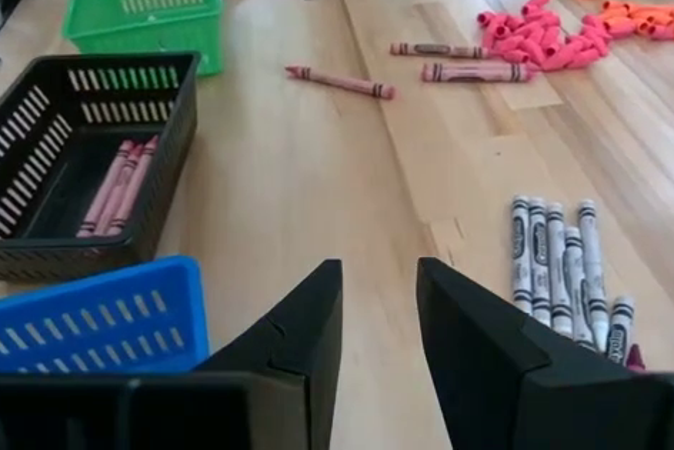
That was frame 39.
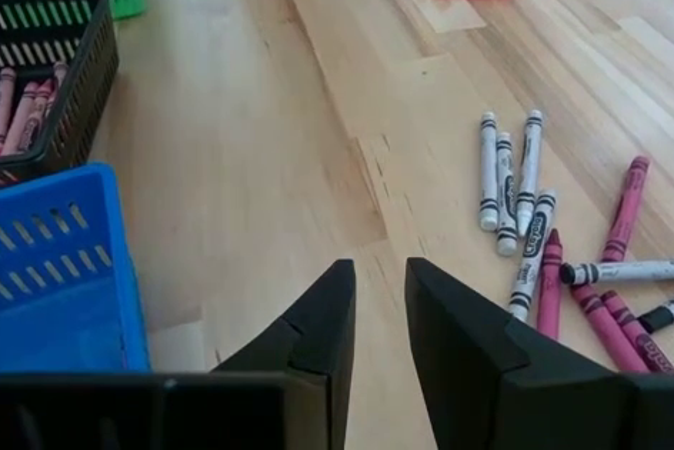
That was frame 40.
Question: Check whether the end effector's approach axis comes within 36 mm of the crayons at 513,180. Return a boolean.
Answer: False

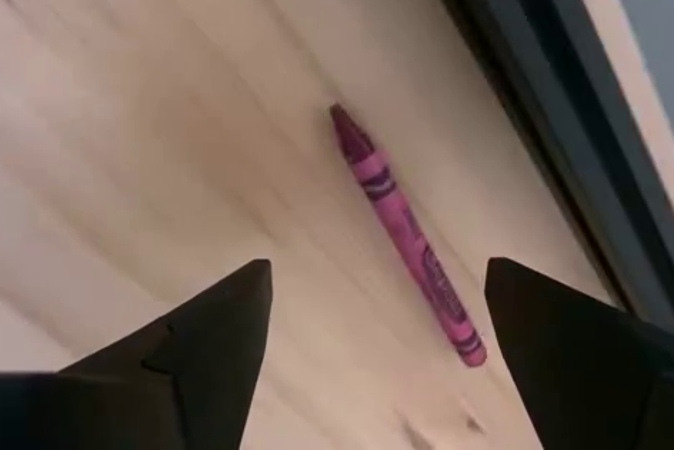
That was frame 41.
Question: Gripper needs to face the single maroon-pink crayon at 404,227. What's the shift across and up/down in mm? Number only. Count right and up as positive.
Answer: [5, 9]

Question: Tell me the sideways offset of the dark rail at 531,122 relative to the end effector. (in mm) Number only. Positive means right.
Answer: 40

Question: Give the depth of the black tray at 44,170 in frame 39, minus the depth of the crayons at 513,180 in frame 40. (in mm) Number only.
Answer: 47

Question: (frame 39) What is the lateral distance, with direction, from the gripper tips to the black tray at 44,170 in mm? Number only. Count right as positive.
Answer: -199

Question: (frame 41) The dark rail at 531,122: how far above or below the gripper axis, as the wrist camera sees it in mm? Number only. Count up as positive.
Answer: 31

